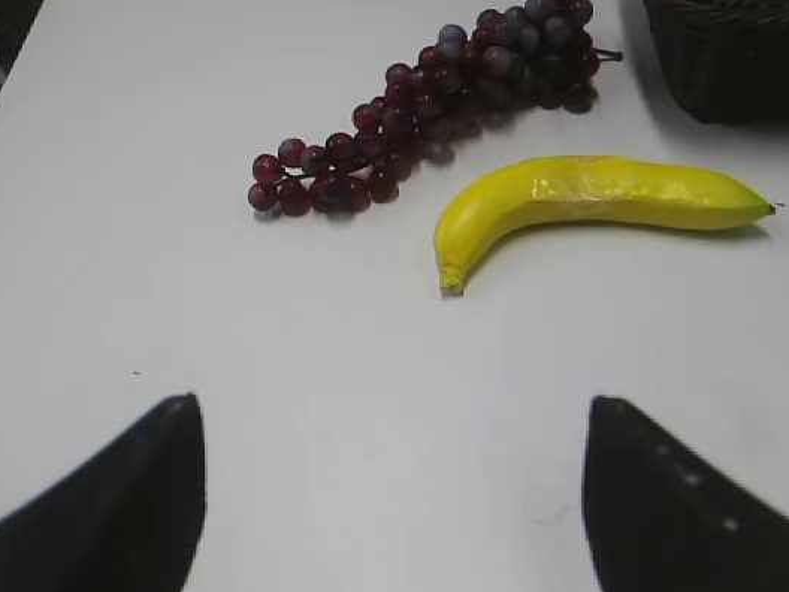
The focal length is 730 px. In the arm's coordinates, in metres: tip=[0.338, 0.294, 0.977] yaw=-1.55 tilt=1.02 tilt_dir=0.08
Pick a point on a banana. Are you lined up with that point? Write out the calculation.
Banana: pixel (592, 205)
Where the gripper would land if lowered straight down: below the picture
Offset right in the picture ~ 0.099 m
Offset up in the picture ~ 0.219 m
Picture right, in the arm's axes = (cos(yaw), sin(yaw)) = (cos(-1.55), sin(-1.55)) = (0.021, -1.000)
Picture up, in the arm's axes = (-sin(yaw), cos(yaw)) = (1.000, 0.021)
Move = offset right * picture right + offset up * picture up = 0.099 * (0.021, -1.000) + 0.219 * (1.000, 0.021) = (0.221, -0.094) m
New position = tip + move = (0.338, 0.294) + (0.221, -0.094) = (0.559, 0.200) m
Distance to move = sqrt(0.221**2 + (-0.094)**2) = 0.240 m
Lined up (within 0.02 m)? 0.240 >= 0.02, so no
